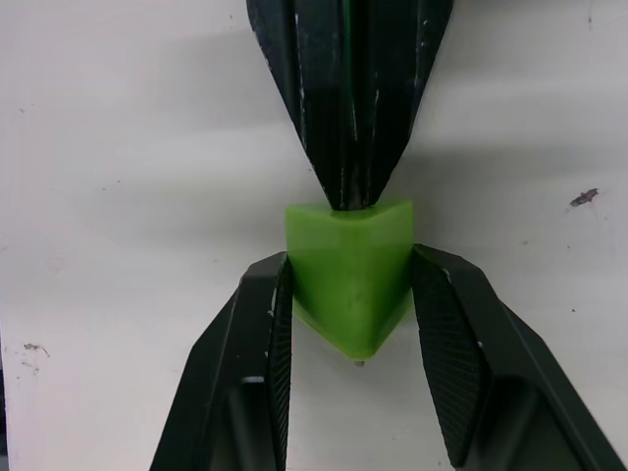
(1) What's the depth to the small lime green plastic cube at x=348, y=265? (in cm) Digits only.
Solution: 7.6
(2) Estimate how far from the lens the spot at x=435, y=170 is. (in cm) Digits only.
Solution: 10.0
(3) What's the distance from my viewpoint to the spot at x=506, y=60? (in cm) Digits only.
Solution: 9.7
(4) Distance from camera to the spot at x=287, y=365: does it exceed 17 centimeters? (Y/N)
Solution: N
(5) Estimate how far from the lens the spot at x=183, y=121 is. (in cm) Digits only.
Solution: 10.7
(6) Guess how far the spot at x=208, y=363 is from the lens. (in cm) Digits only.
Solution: 6.2
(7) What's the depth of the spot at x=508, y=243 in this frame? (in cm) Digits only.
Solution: 10.0
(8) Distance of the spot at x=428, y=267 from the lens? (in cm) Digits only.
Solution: 8.2
